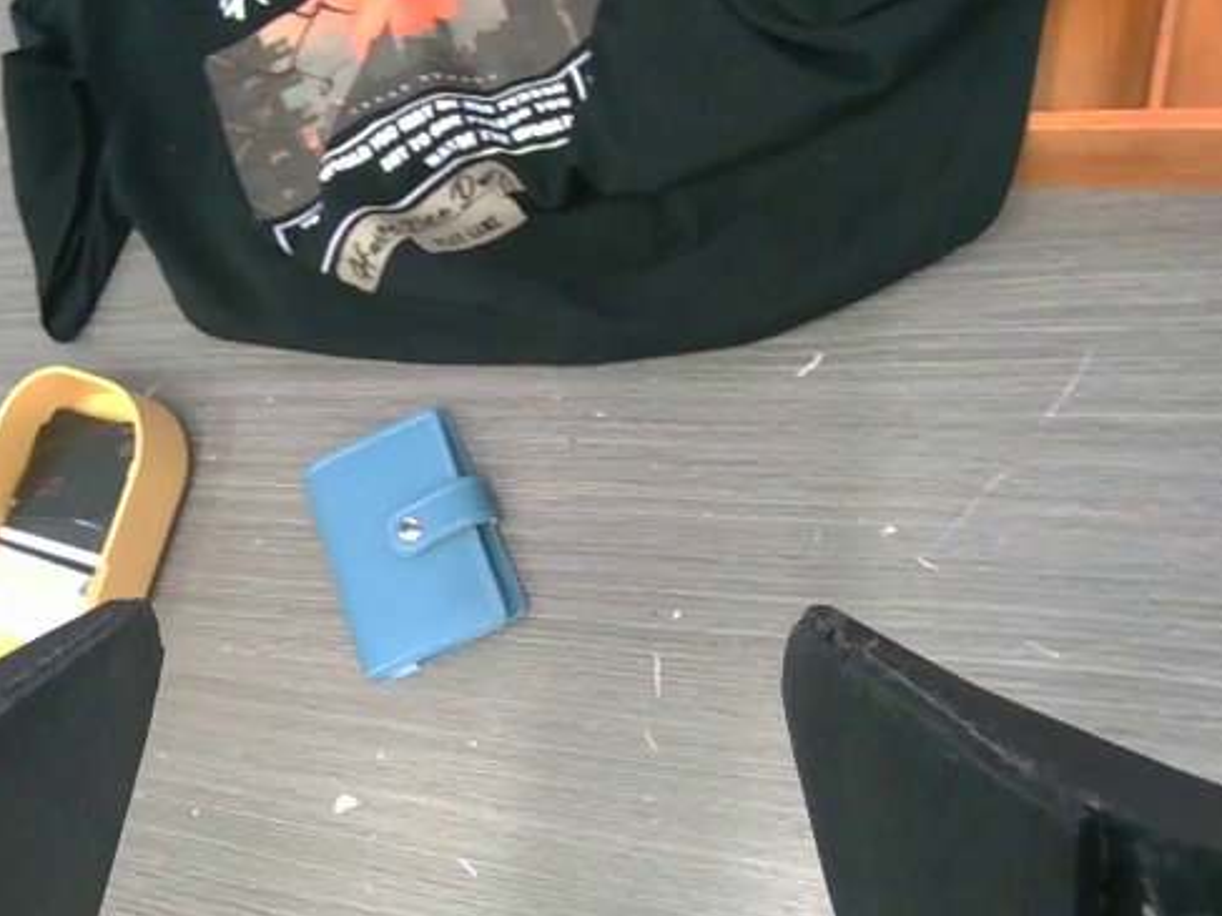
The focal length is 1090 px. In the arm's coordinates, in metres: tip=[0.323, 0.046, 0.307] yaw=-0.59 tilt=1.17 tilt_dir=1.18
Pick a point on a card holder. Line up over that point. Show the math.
Card holder: at (405, 508)
Spot straight below the gripper: (792, 716)
Error right in the image ≈ -0.154 m
Error up in the image ≈ 0.090 m
Image right, in the arm's axes = (cos(yaw), sin(yaw)) = (cos(-0.59), sin(-0.59)) = (0.831, -0.556)
Image up, in the arm's axes = (-sin(yaw), cos(yaw)) = (0.556, 0.831)
Move = error right · image right + error up · image up = -0.154 · (0.831, -0.556) + 0.090 · (0.556, 0.831) = (-0.078, 0.160) m
Goal = tip + move = (0.323, 0.046) + (-0.078, 0.160) = (0.245, 0.206) m
Length of the move = √((-0.078)² + 0.160²) = 0.178 m
Lined up before moving (within 0.02 m)? 0.178 ≥ 0.02, so no
